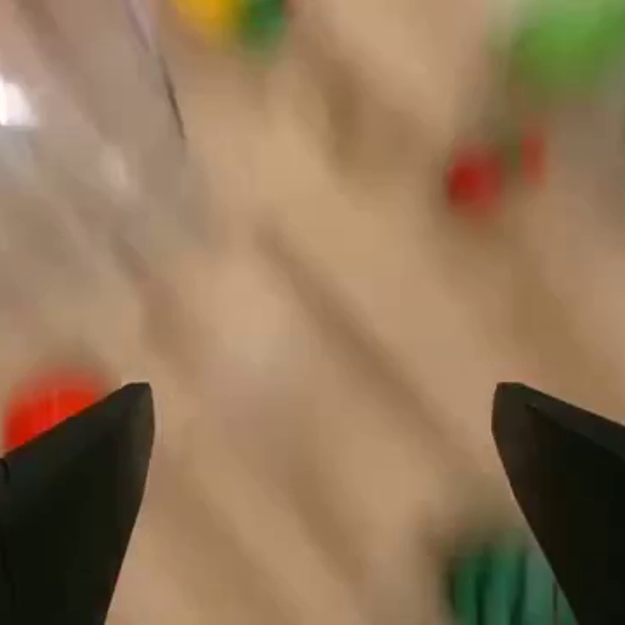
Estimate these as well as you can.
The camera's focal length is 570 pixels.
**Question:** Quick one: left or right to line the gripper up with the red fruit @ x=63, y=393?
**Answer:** left

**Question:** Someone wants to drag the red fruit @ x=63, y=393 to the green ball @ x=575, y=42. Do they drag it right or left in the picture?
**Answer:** right

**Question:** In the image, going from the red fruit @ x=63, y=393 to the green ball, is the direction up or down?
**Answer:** up

